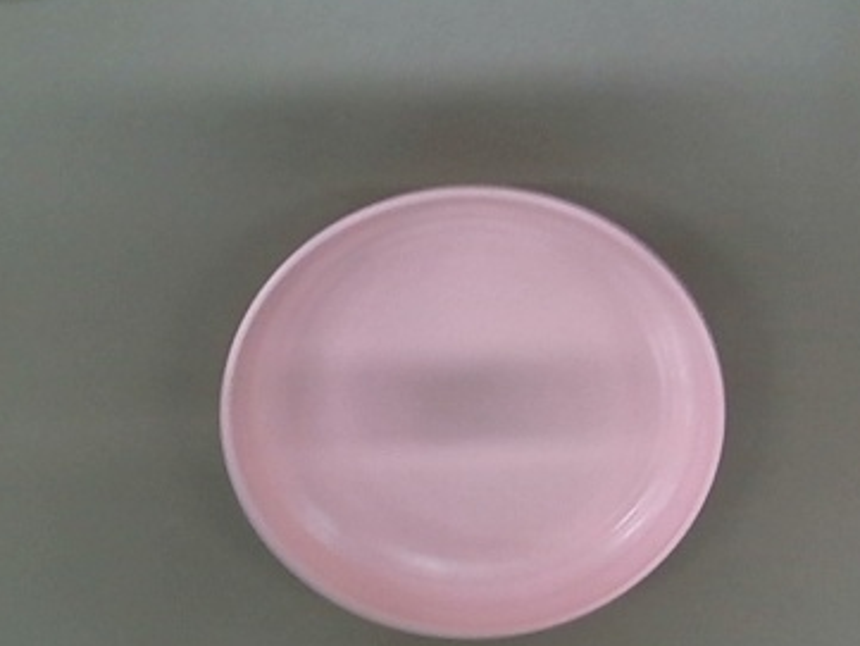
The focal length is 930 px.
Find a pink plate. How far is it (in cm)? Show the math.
Position in the image: (475, 413)
Edges: (220, 412), (723, 412)
Apparent span = 723 - 220 = 503 px
Actual span ≈ 19.9 cm
Depth = focal length × actual span / apparent span = 930 × 19.9 / 503 = 36.8 cm
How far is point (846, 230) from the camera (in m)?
0.364
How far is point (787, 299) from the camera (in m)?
0.376
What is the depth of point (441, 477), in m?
0.403
